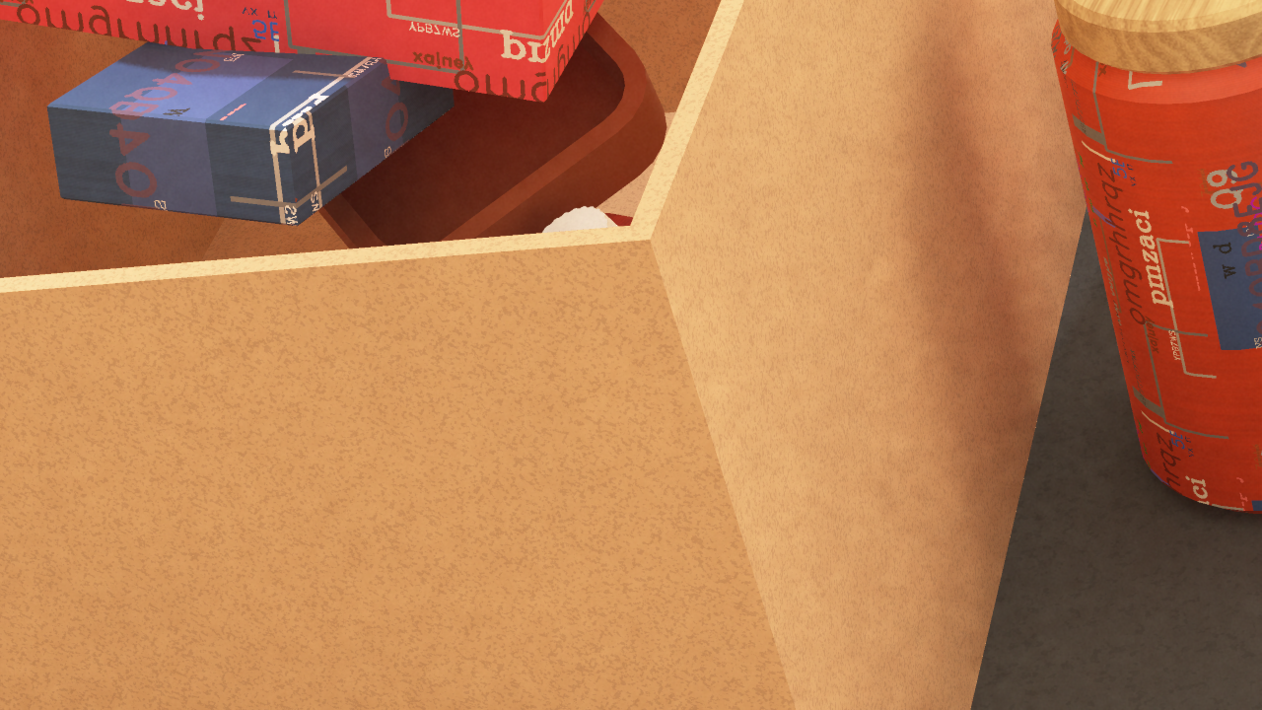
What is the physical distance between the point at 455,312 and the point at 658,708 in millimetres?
107

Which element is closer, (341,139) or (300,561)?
(300,561)

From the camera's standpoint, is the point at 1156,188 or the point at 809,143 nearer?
the point at 809,143

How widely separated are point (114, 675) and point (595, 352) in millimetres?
158

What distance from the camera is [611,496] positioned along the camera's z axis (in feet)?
2.284

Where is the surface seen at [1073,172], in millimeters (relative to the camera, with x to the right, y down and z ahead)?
(130, -54, 1008)

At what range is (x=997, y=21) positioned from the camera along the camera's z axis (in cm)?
93.1

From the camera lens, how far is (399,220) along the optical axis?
3.217 feet

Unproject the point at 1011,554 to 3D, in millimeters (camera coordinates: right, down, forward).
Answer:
(100, 52, 901)

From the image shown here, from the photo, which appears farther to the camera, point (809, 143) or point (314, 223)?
point (314, 223)

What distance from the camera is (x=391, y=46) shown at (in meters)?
0.926

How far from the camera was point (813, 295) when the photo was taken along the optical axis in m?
0.753

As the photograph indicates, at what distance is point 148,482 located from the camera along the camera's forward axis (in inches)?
28.53

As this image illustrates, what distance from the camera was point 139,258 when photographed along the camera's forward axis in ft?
3.561

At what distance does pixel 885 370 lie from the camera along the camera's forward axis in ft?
2.636

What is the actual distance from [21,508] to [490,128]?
0.931ft

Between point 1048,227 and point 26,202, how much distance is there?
301 mm

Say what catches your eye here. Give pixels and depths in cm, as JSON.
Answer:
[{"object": "box", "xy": [233, 130], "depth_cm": 89.3}]
